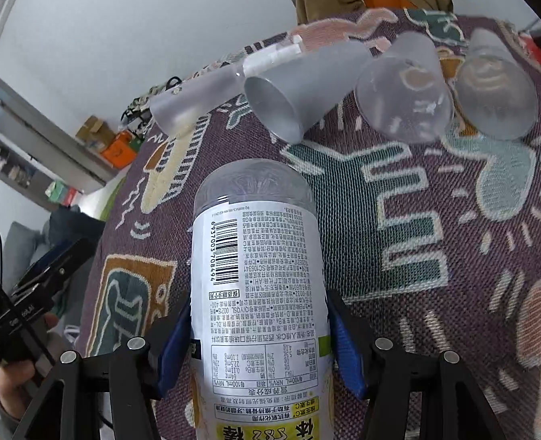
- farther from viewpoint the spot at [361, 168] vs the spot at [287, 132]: spot at [287, 132]
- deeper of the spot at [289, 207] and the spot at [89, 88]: spot at [89, 88]
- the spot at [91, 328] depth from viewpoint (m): 0.275
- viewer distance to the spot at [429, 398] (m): 0.051
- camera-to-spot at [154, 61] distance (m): 1.477
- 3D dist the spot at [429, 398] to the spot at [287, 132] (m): 0.259
